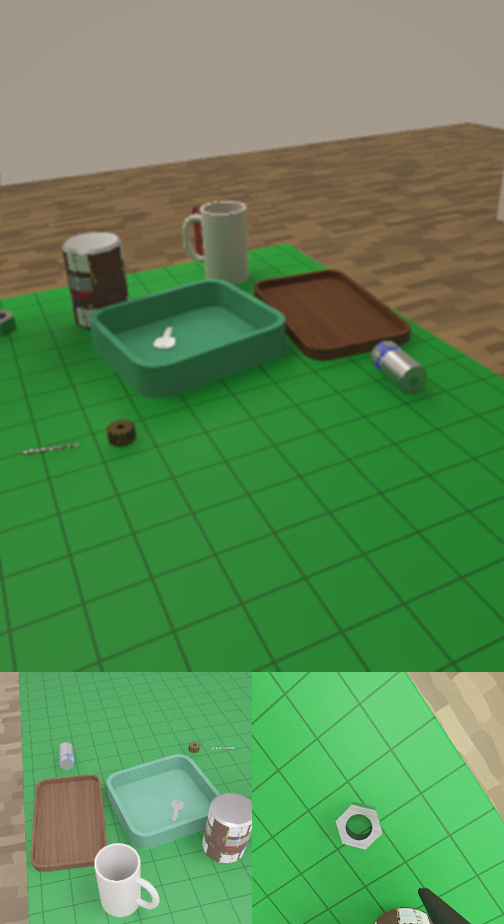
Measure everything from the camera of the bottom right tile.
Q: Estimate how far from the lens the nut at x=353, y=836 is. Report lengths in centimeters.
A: 23.3 cm.
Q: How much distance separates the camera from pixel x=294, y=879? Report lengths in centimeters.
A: 25.2 cm.
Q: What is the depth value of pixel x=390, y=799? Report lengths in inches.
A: 9.6 in.
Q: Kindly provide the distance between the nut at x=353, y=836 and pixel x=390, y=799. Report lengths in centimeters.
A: 5.1 cm.
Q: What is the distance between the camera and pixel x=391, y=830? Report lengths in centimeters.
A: 24.6 cm.
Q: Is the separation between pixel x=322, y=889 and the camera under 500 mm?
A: Yes.
